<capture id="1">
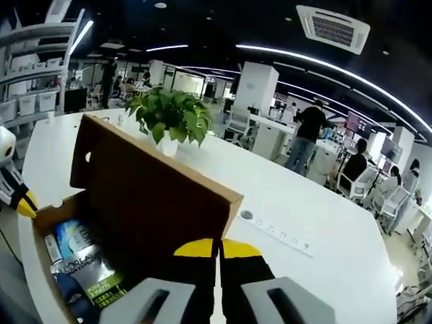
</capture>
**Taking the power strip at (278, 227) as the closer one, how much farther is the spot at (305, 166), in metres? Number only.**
2.24

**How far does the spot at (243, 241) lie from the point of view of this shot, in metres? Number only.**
0.38

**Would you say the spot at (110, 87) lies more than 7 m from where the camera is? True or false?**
false

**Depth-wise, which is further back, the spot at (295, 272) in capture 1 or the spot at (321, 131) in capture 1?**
spot at (321, 131) in capture 1

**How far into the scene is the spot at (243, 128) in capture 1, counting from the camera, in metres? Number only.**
3.32

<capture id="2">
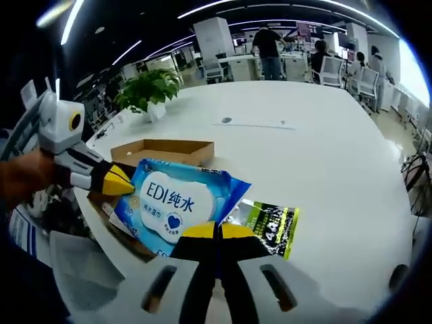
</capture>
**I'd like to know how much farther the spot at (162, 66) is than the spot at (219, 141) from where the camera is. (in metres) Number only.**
4.46

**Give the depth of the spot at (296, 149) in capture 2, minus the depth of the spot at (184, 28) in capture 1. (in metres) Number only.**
-2.98

